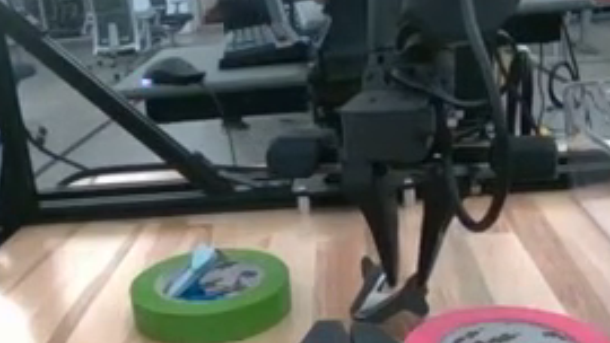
Question: From where this photo was taken, how far away is the spot at (x=279, y=84)?
A. 731 mm
B. 2910 mm
C. 1159 mm
D. 1836 mm
Answer: C

Question: Report the depth value at the spot at (x=604, y=233).
A. 2493 mm
B. 1250 mm
C. 4971 mm
D. 627 mm
Answer: D

Question: Camera distance of the spot at (x=290, y=242)?
A. 669 mm
B. 1373 mm
Answer: A

Question: What's the 3D distance the spot at (x=290, y=242) to the spot at (x=46, y=305)?
A. 124 mm
B. 388 mm
C. 687 mm
D. 220 mm
Answer: D

Question: What's the depth of the spot at (x=299, y=28) in this frame?
A. 445 mm
B. 253 mm
C. 1376 mm
D. 783 mm
Answer: C

